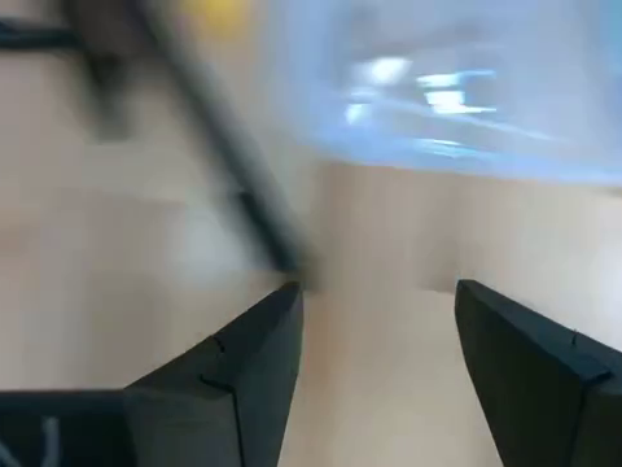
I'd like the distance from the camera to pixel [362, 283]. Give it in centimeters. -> 14.4 centimeters
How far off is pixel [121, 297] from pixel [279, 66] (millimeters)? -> 93 millimeters
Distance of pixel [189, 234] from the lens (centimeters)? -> 14.2 centimeters
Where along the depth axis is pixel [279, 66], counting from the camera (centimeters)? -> 14.9 centimeters
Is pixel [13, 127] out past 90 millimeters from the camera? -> yes
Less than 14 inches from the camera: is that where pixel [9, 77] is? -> yes
